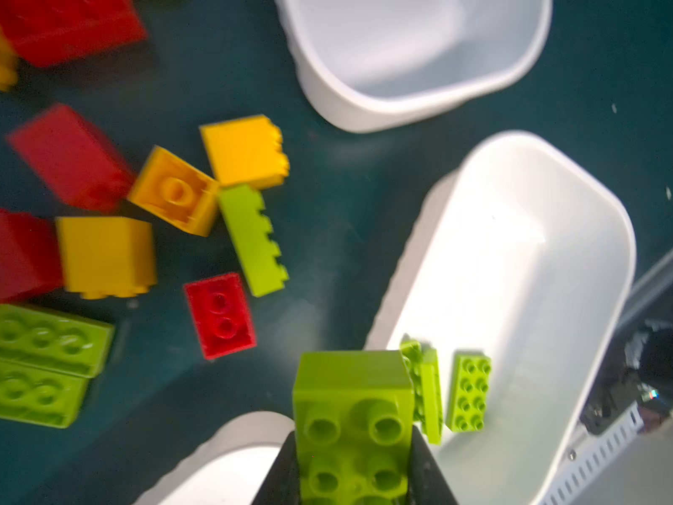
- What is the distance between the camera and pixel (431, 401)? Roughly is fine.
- I'd say 21 centimeters.
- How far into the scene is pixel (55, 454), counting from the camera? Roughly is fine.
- Roughly 19 centimeters.
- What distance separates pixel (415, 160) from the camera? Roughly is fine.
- Its depth is about 23 centimeters.
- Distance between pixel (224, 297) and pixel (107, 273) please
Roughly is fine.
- My estimate is 6 centimeters.
